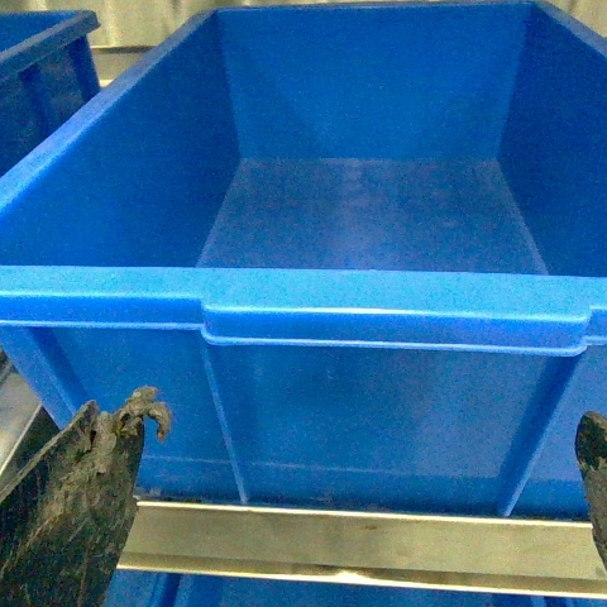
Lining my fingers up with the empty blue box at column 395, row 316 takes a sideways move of 0.015 m right.
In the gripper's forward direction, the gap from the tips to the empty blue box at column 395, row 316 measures 0.052 m.
